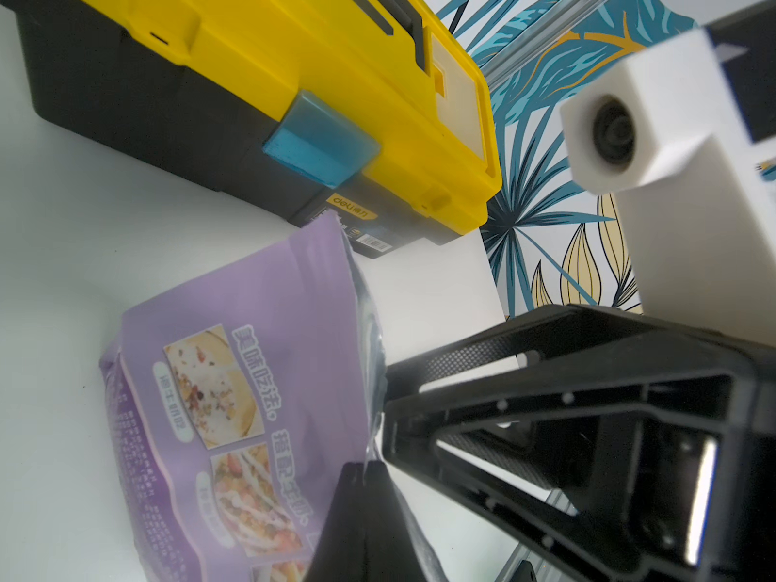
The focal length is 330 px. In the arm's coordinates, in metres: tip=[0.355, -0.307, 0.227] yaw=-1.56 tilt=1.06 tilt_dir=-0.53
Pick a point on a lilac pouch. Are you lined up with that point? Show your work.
Lilac pouch: pixel (242, 364)
Going straight down, the gripper lands at: (326, 468)
Error right in the picture ~ -0.026 m
Error up in the picture ~ 0.031 m
Picture right, in the arm's axes = (cos(yaw), sin(yaw)) = (cos(-1.56), sin(-1.56)) = (0.011, -1.000)
Picture up, in the arm's axes = (-sin(yaw), cos(yaw)) = (1.000, 0.011)
Move = error right * picture right + error up * picture up = -0.026 * (0.011, -1.000) + 0.031 * (1.000, 0.011) = (0.031, 0.026) m
Goal = tip + move = (0.355, -0.307) + (0.031, 0.026) = (0.386, -0.281) m
Length of the move = sqrt(0.031**2 + 0.026**2) = 0.040 m
Lined up (within 0.02 m)? 0.040 >= 0.02, so no
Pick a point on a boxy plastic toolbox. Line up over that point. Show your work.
Boxy plastic toolbox: pixel (310, 105)
Going straight down, the gripper lands at: (326, 468)
Error right in the picture ~ 0.003 m
Error up in the picture ~ 0.184 m
Picture right, in the arm's axes = (cos(yaw), sin(yaw)) = (cos(-1.56), sin(-1.56)) = (0.011, -1.000)
Picture up, in the arm's axes = (-sin(yaw), cos(yaw)) = (1.000, 0.011)
Move = error right * picture right + error up * picture up = 0.003 * (0.011, -1.000) + 0.184 * (1.000, 0.011) = (0.184, -0.001) m
Goal = tip + move = (0.355, -0.307) + (0.184, -0.001) = (0.539, -0.308) m
Length of the move = sqrt(0.184**2 + (-0.001)**2) = 0.184 m
Lined up to begin with (within 0.02 m)? 0.184 >= 0.02, so no
